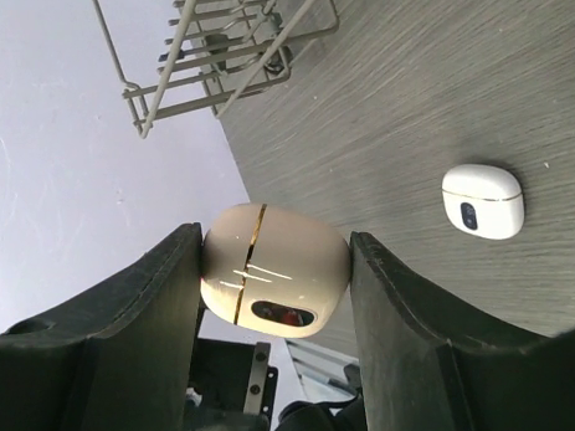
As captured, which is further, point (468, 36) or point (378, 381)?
point (468, 36)

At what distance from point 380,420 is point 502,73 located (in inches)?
8.99

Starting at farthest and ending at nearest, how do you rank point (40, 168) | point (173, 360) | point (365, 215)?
point (40, 168), point (365, 215), point (173, 360)

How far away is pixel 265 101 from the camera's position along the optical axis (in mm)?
552

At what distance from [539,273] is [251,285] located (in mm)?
226

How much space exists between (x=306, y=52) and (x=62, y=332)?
0.407 m

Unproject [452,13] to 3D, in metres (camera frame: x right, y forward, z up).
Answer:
(0.098, 0.280, 0.120)

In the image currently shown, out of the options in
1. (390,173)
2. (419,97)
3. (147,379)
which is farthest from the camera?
(390,173)

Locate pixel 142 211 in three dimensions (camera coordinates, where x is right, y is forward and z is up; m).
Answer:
(-0.220, 0.735, 0.006)

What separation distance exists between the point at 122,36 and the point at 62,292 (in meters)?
0.398

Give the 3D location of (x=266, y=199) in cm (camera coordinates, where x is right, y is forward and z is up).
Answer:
(-2.9, 65.7, 2.2)

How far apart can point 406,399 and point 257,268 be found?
0.064 metres

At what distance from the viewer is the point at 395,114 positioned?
361mm

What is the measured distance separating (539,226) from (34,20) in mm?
733

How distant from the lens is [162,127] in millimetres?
757

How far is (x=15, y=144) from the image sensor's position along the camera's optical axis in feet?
2.225

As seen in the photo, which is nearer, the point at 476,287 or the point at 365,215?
the point at 476,287

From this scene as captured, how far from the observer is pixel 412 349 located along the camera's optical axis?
7.6cm

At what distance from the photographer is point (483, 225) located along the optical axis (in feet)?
0.952

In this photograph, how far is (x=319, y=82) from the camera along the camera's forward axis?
1.430 ft

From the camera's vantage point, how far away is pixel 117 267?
2.346ft

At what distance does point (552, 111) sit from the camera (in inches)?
9.81
